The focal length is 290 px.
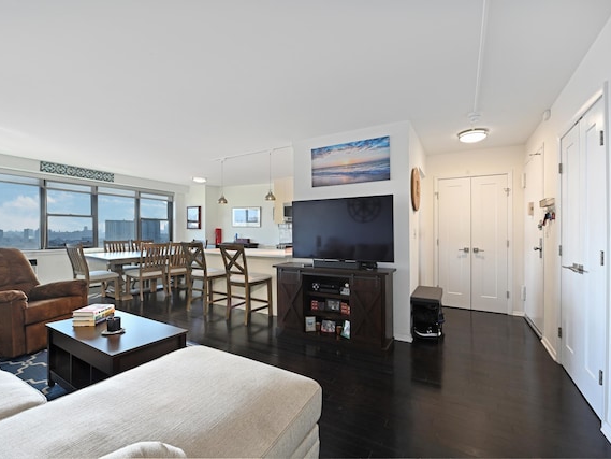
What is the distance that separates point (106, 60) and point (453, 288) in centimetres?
500

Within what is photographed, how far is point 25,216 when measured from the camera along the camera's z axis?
5.24 metres

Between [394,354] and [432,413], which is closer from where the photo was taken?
[432,413]

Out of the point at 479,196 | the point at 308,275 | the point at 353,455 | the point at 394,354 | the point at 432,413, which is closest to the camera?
the point at 353,455

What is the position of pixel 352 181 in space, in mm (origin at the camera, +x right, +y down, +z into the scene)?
(586, -598, 3585)

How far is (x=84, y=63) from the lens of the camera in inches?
85.5

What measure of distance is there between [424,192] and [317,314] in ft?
8.45

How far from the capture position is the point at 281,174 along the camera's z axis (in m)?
6.50

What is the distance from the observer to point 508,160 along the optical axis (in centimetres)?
421

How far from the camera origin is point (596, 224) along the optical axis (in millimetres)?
1942

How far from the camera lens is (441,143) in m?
4.08

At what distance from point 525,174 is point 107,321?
5058 mm

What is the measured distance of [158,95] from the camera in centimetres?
269

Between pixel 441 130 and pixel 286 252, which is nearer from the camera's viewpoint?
pixel 441 130

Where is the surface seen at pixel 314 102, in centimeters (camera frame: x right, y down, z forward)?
(9, -124, 283)

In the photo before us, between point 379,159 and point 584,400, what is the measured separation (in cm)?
268

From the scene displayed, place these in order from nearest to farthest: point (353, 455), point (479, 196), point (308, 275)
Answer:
point (353, 455) < point (308, 275) < point (479, 196)

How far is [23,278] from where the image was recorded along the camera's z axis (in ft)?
10.3

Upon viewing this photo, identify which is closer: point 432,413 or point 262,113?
point 432,413

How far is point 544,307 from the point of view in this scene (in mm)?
3108

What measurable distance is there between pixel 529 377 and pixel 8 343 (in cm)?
460

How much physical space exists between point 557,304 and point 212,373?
309cm

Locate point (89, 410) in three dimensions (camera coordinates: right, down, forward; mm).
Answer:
(-784, 656, 1052)
